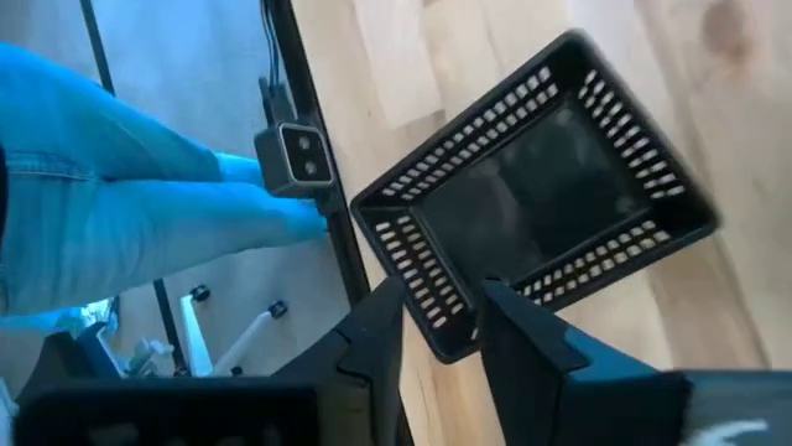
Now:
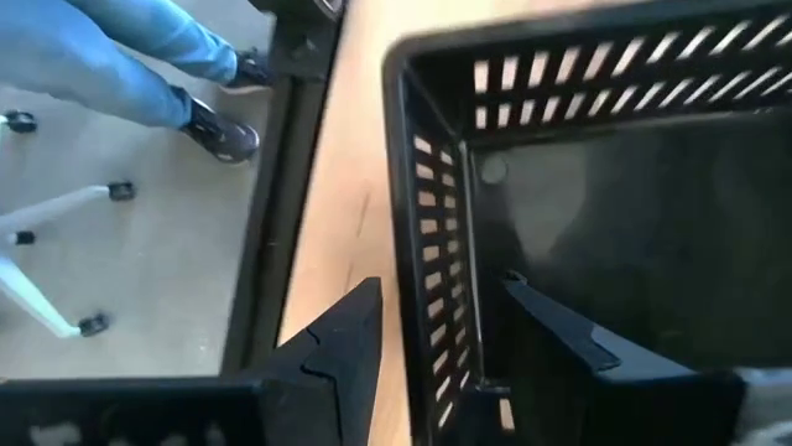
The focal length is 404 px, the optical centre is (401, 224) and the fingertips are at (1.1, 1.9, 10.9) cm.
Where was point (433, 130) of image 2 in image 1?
[387, 216]
